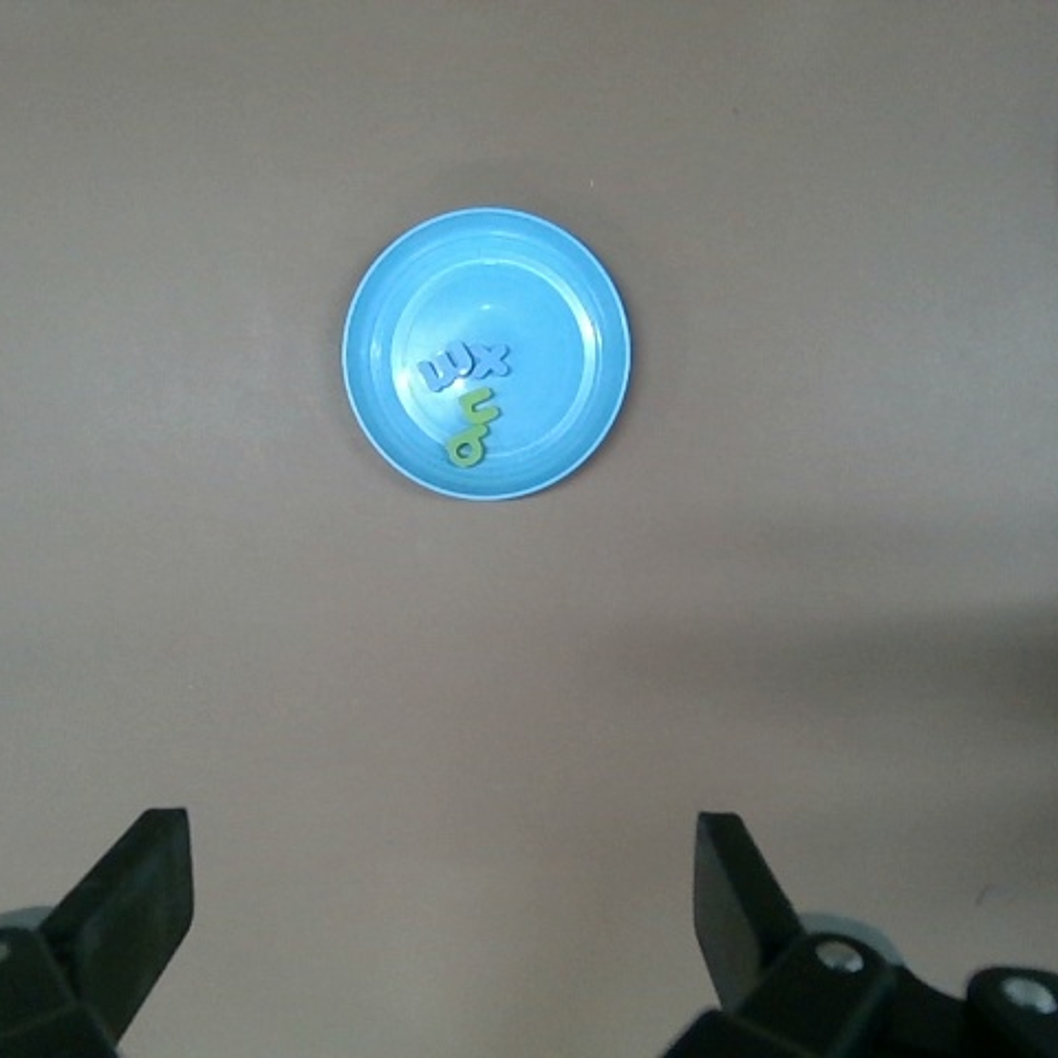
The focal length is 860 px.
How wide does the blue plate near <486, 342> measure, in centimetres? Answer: roughly 19.8 centimetres
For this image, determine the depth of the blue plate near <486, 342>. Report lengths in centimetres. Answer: roughly 60.5 centimetres
